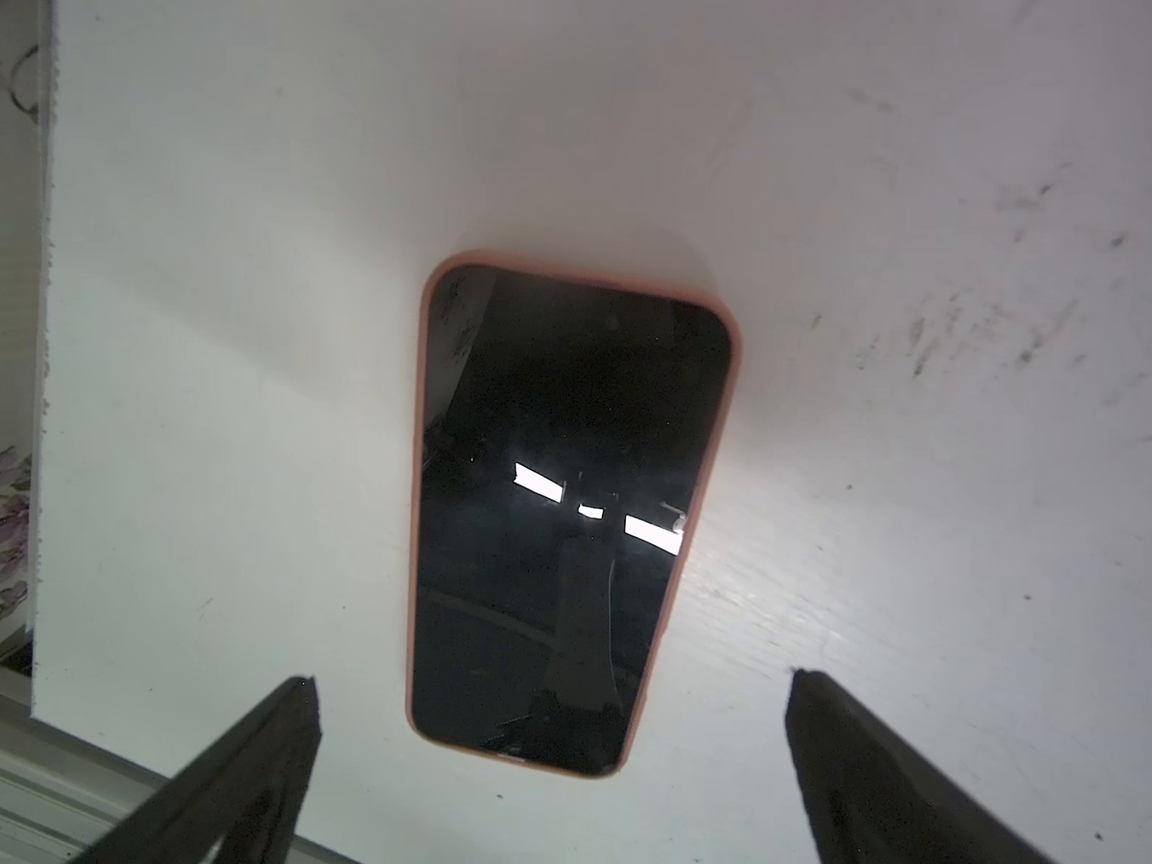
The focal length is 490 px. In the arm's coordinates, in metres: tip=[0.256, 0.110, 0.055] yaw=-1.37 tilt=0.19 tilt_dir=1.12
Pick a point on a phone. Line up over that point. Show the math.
Phone: at (564, 509)
Where the gripper would land: (576, 562)
Error right in the image ≈ -0.004 m
Error up in the image ≈ 0.016 m
Image right, in the arm's axes = (cos(yaw), sin(yaw)) = (cos(-1.37), sin(-1.37)) = (0.199, -0.980)
Image up, in the arm's axes = (-sin(yaw), cos(yaw)) = (0.980, 0.199)
Move = error right · image right + error up · image up = -0.004 · (0.199, -0.980) + 0.016 · (0.980, 0.199) = (0.015, 0.007) m
New position = tip + move = (0.256, 0.110) + (0.015, 0.007) = (0.271, 0.117) m
Distance to move = √(0.015² + 0.007²) = 0.017 m
Lined up already (within 0.02 m)? 0.017 < 0.02, so yes
